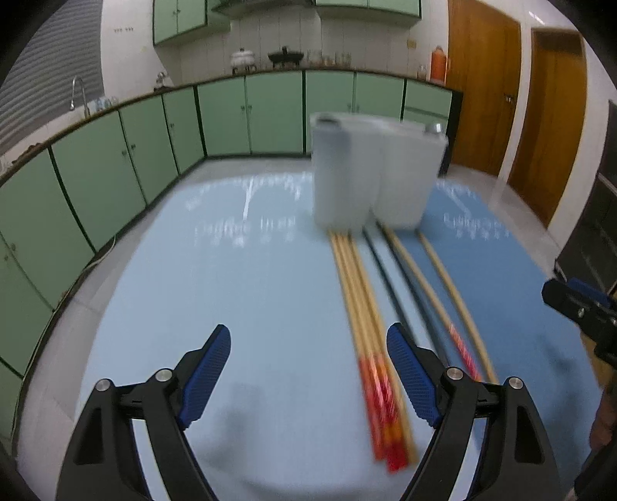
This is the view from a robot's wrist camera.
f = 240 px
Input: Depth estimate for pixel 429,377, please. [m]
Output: Around 0.070 meters.
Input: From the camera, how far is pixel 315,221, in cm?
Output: That's 28.8 centimeters.
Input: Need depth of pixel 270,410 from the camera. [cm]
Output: Its depth is about 13.6 centimeters.
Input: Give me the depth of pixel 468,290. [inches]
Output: That's 8.2 inches.
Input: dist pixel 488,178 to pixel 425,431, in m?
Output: Just about 2.724 meters.
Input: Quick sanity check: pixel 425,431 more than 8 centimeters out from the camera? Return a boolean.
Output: true
